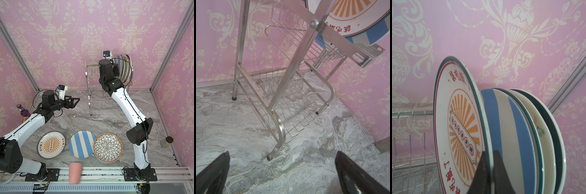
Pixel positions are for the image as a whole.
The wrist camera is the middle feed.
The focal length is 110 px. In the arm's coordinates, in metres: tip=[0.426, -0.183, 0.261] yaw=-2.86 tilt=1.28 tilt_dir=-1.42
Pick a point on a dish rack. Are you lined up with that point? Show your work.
Dish rack: at (293, 67)
Where the gripper would land if lowered vertically: (240, 193)
Offset right in the image ≈ 0.014 m
Offset up in the image ≈ 0.118 m
Image right, in the arm's axes = (cos(yaw), sin(yaw)) = (cos(-2.86), sin(-2.86)) = (-0.961, -0.278)
Image up, in the arm's axes = (-sin(yaw), cos(yaw)) = (0.278, -0.961)
Move = offset right × image right + offset up × image up = 0.014 × (-0.961, -0.278) + 0.118 × (0.278, -0.961) = (0.019, -0.117) m
Goal = tip + move = (0.426, -0.183) + (0.019, -0.117) = (0.445, -0.300) m
Length of the move = √(0.019² + (-0.117)²) = 0.119 m
Lined up (within 0.02 m)? 0.119 ≥ 0.02, so no
